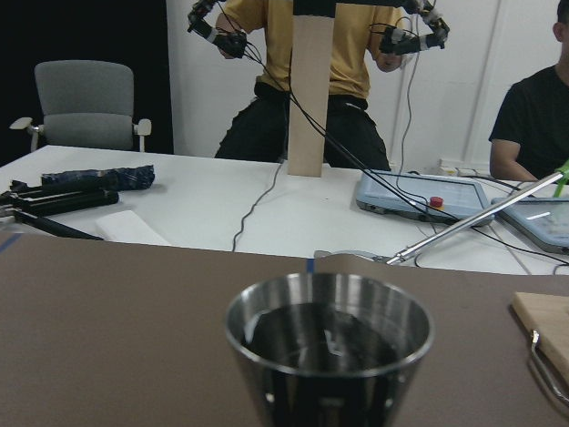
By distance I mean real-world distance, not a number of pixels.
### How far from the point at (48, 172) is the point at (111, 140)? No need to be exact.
1.12 meters.

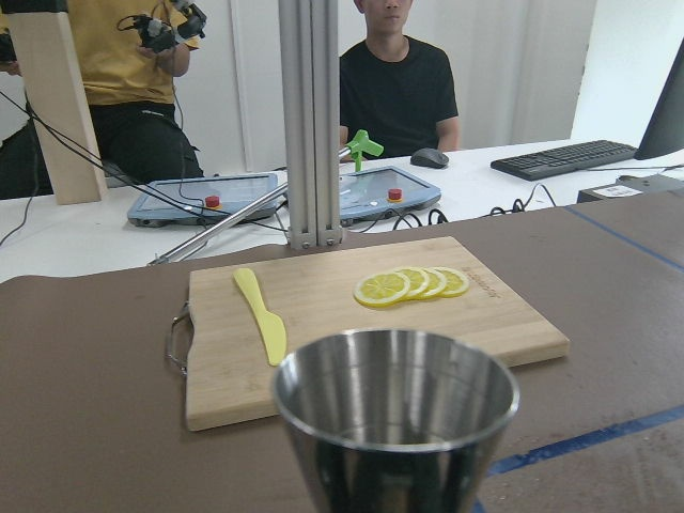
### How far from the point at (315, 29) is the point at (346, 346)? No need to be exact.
0.47 meters.

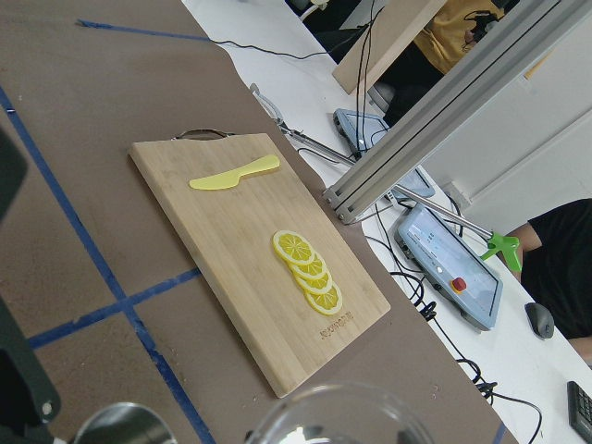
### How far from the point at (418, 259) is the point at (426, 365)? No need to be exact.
0.35 meters.

